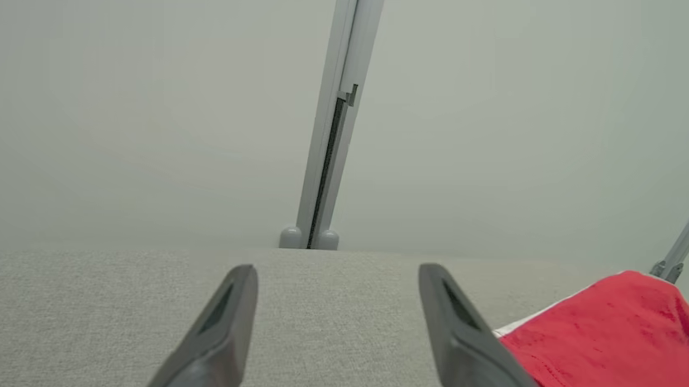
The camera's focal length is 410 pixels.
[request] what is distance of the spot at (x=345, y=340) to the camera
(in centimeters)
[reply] 27.4 centimetres
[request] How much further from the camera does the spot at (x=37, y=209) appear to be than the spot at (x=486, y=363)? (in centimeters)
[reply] 52.9 centimetres
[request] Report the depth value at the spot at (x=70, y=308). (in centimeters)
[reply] 25.5 centimetres
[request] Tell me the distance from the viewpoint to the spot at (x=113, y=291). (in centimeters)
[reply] 28.1 centimetres
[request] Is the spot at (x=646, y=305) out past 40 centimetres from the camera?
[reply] No
